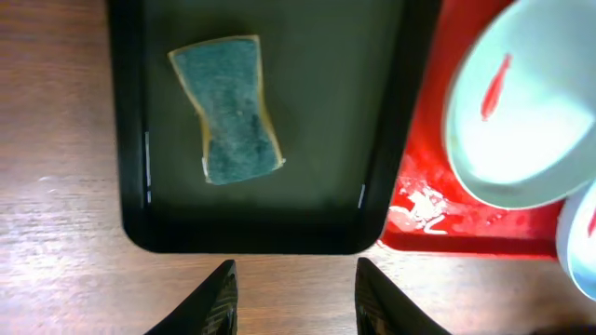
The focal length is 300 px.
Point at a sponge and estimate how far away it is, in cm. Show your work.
Pixel: (216, 64)
Opposite edges: (212, 40), (241, 180)
Size in pixels = √((241 - 212)² + (180 - 40)²) = 143 px
True size ≈ 9.2 cm
Distance from the camera = focal length × true size / size in pixels = 300 × 9.2 / 143 = 19.3 cm
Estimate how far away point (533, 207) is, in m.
0.280
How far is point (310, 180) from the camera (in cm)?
24.8
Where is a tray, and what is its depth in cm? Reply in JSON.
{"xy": [345, 51], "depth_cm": 21.7}
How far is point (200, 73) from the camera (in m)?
0.187
